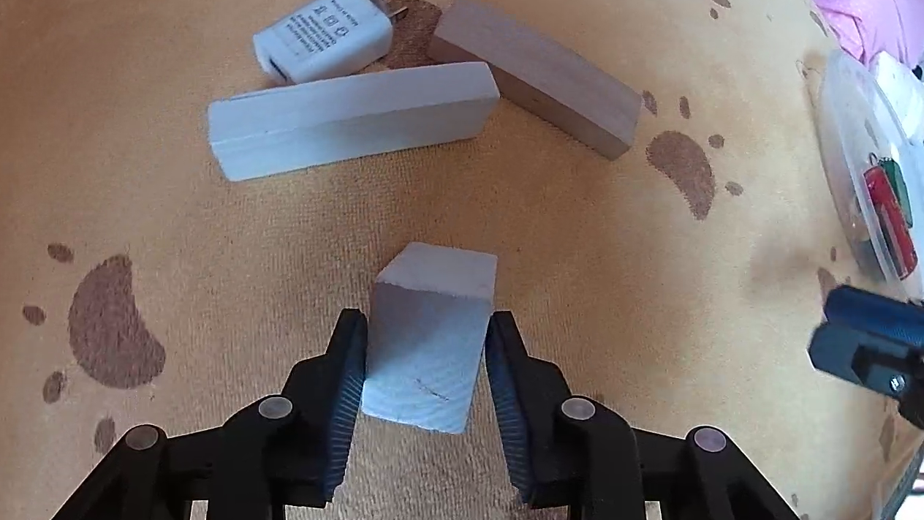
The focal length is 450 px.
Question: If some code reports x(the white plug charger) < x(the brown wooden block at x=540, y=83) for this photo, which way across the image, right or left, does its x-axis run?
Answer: right

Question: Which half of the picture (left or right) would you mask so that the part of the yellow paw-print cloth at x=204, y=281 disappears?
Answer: left

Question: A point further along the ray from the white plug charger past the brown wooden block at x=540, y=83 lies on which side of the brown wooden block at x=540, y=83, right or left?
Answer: right

